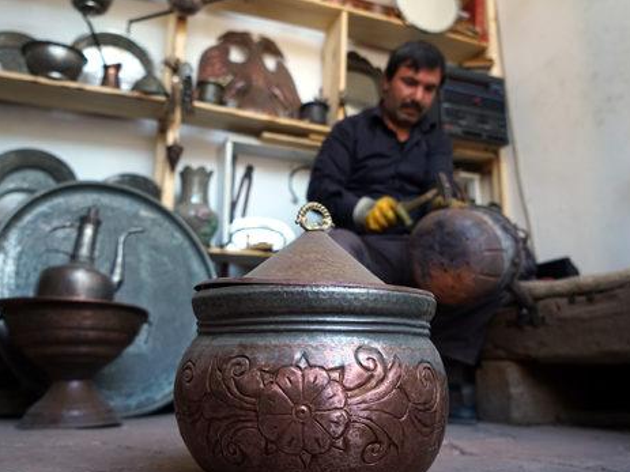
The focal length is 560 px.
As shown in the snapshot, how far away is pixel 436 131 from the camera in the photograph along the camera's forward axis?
2619mm

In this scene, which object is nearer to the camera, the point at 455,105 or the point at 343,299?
the point at 343,299

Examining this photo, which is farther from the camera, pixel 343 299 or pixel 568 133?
pixel 568 133

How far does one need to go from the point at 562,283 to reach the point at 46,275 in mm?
1826

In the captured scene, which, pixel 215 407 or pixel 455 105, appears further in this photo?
pixel 455 105

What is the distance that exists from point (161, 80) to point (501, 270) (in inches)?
80.8

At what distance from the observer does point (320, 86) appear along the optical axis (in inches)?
139

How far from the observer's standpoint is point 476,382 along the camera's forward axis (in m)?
2.32

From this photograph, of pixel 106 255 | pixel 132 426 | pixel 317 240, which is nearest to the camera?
pixel 317 240

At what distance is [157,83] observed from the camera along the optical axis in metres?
2.75

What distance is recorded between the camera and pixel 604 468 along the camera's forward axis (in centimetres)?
125

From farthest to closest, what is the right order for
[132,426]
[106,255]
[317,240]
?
[106,255] > [132,426] > [317,240]

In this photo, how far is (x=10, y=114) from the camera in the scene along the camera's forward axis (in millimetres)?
2731

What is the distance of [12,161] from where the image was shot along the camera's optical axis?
8.62 ft

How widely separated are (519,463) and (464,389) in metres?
0.99

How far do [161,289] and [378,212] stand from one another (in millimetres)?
999

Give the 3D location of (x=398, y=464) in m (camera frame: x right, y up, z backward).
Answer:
(0.12, -0.33, -0.80)

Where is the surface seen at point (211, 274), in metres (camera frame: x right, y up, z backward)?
(-0.45, -0.16, -2.38)

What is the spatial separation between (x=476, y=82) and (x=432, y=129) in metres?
1.06

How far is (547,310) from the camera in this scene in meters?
2.10

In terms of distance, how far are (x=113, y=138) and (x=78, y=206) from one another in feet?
2.43

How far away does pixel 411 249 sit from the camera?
1.93m

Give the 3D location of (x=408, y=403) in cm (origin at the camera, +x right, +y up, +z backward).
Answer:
(13, -24, -80)
